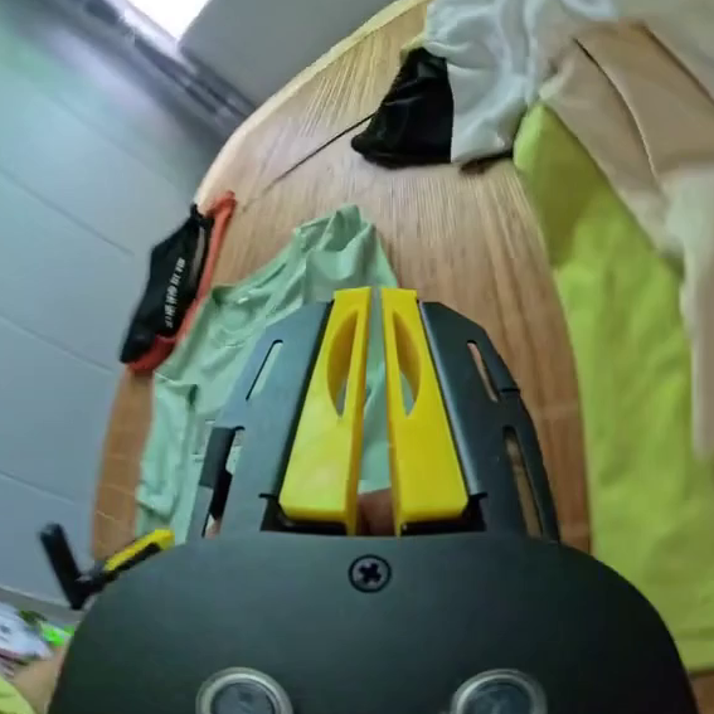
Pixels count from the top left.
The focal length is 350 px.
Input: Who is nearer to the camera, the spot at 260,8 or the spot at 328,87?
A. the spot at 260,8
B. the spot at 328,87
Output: B
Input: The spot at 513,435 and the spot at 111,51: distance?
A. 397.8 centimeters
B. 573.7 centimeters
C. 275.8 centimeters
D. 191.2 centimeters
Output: C
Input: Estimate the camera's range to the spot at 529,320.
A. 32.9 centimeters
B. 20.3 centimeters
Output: B
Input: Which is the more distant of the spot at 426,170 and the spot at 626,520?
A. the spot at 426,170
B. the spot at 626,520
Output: A
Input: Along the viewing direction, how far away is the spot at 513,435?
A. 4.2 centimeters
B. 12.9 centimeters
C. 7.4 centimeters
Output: C
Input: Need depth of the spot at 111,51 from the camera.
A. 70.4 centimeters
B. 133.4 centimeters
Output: B
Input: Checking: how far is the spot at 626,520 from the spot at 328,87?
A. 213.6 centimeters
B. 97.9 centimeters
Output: B
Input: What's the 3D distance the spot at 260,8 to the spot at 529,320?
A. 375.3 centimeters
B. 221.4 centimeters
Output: B
